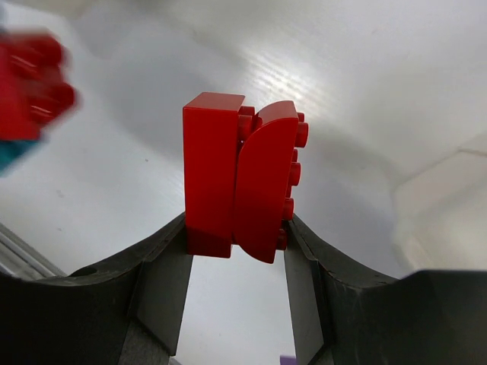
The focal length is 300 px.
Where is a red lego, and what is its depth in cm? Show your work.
Pixel: (38, 95)
Opposite edges: (37, 33), (37, 138)
Apparent size = 138 - 33 = 105 px
True size ≈ 3.7 cm
Distance = focal length · true size / apparent size = 300 · 3.7 / 105 = 10.6 cm
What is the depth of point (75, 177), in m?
0.301
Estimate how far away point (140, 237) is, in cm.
29.2
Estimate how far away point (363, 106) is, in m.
0.217
